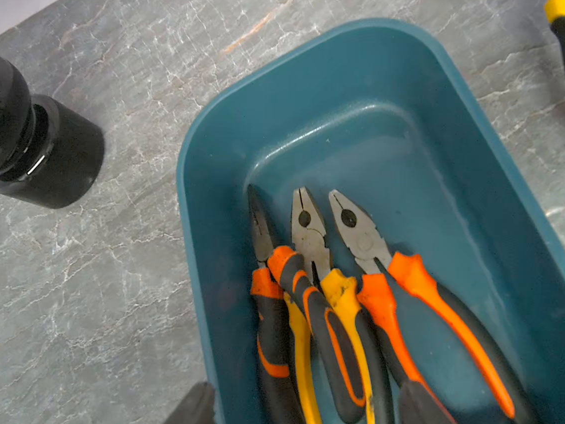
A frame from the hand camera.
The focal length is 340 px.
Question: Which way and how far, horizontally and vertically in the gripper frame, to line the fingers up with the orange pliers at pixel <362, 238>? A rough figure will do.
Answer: 4cm to the right, 2cm down

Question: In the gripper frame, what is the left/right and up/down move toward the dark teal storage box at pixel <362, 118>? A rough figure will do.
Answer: 5cm to the right, 3cm up

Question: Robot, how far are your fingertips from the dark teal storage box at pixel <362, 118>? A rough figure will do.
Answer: about 20cm

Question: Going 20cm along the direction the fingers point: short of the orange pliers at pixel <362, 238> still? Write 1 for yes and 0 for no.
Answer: 0

